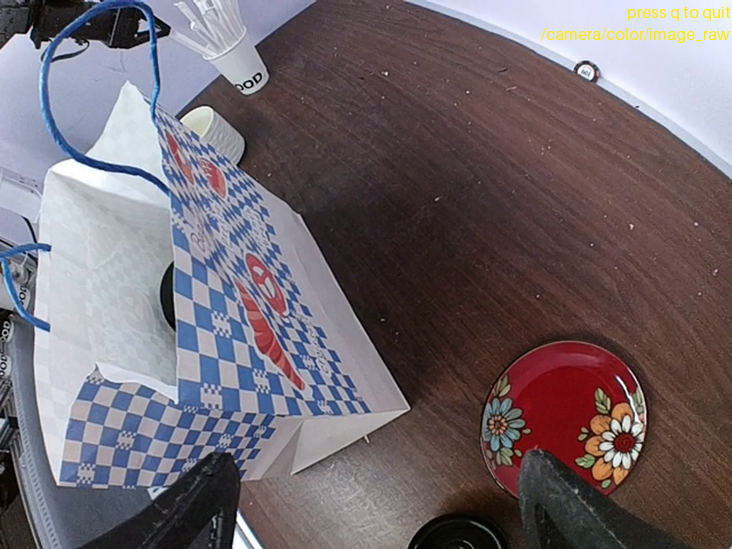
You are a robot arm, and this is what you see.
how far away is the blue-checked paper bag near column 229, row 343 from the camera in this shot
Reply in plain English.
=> The range from the camera to the blue-checked paper bag near column 229, row 343 is 172 mm.
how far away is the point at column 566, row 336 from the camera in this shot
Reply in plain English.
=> In this image, the depth of the point at column 566, row 336 is roughly 341 mm.
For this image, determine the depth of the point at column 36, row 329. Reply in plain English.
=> The range from the camera to the point at column 36, row 329 is 182 mm.
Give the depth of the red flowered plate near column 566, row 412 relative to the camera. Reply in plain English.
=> The distance from the camera to the red flowered plate near column 566, row 412 is 310 mm.
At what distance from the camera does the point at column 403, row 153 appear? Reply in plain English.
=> The depth of the point at column 403, row 153 is 477 mm.
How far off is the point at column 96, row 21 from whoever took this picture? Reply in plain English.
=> From the viewpoint of this photo, the point at column 96, row 21 is 352 mm away.
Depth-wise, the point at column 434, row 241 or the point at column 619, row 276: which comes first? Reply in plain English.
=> In the comparison between the point at column 434, row 241 and the point at column 619, row 276, the closer to the camera is the point at column 619, row 276.
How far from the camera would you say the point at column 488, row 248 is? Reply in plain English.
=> The range from the camera to the point at column 488, row 248 is 398 mm.
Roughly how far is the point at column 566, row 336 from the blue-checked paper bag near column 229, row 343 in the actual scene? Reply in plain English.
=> As the crow flies, the point at column 566, row 336 to the blue-checked paper bag near column 229, row 343 is 308 mm.
